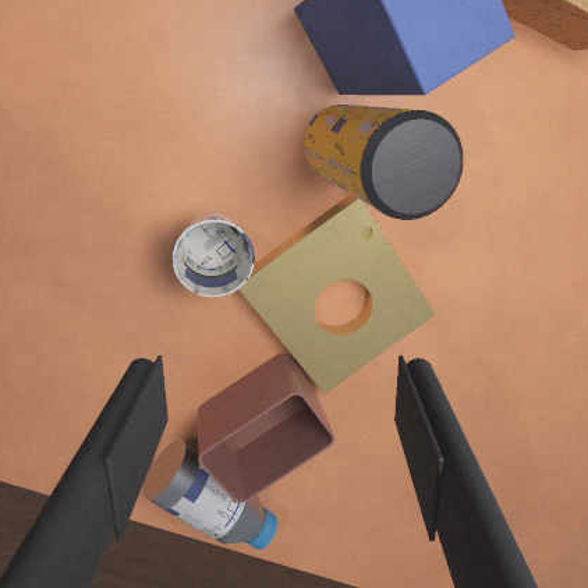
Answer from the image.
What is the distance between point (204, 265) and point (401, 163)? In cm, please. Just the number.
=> 18
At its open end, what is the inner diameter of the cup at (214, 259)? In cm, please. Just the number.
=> 5
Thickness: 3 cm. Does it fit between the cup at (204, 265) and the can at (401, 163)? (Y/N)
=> Y
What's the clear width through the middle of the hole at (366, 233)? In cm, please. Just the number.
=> 1
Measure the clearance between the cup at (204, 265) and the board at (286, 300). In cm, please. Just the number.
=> 1
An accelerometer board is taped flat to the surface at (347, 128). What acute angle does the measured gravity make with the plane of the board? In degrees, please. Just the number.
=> 0
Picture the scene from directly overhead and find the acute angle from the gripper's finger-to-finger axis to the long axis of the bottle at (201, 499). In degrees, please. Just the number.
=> 45
